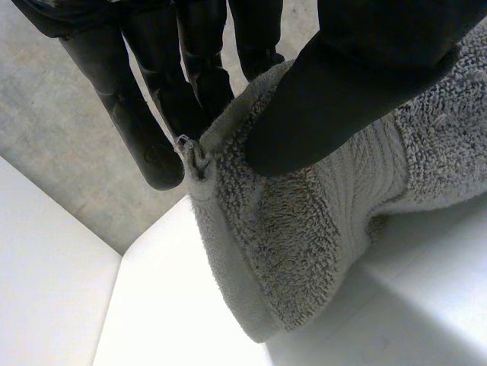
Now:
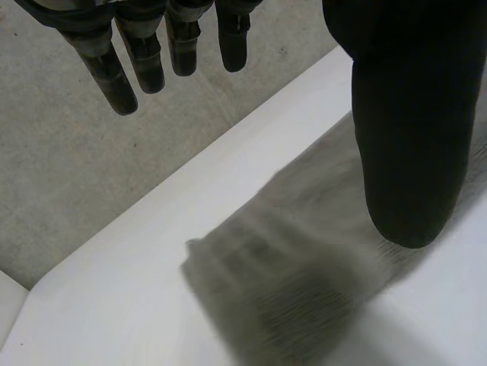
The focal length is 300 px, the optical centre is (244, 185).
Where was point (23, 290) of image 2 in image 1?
[117, 255]
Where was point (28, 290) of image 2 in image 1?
[121, 255]
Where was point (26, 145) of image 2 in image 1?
[112, 125]
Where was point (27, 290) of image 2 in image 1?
[120, 255]
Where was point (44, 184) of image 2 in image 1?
[128, 160]
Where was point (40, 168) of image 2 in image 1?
[125, 146]
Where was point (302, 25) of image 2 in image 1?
out of view
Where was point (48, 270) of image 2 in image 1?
[135, 238]
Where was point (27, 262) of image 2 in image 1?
[118, 231]
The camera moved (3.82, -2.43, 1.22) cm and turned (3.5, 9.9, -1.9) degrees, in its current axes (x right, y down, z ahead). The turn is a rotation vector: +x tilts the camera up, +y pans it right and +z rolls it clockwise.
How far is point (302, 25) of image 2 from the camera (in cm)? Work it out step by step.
Same point in image 1: out of view, so can't triangulate
Depth by eye ≈ 74.2 cm
